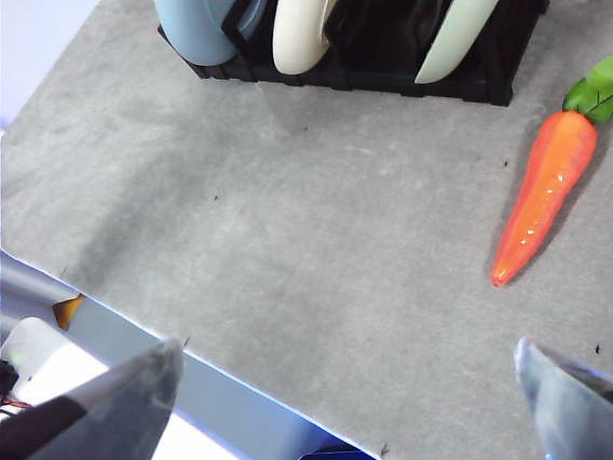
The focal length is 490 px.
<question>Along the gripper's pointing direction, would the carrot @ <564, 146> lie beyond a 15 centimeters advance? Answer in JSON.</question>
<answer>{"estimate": true}</answer>
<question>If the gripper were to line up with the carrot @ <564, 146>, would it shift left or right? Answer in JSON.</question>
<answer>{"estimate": "right"}</answer>
